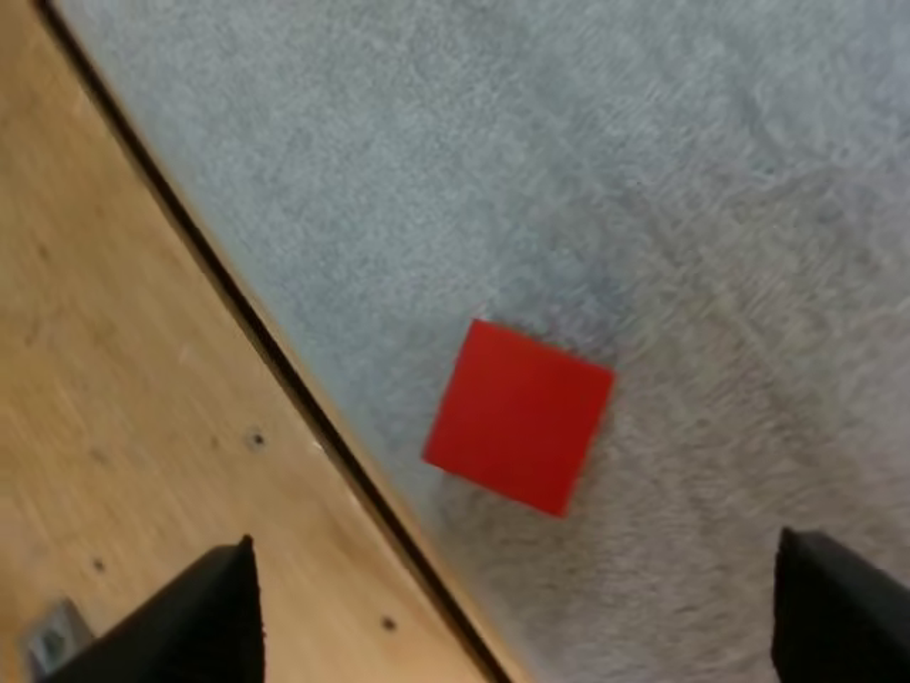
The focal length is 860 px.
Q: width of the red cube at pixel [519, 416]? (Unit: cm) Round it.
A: 4 centimeters
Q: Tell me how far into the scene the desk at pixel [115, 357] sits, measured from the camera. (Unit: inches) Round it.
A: 11 inches
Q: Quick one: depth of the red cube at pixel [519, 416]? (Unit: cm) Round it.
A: 22 centimeters
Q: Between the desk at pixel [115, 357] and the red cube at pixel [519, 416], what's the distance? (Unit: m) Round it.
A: 0.14 meters
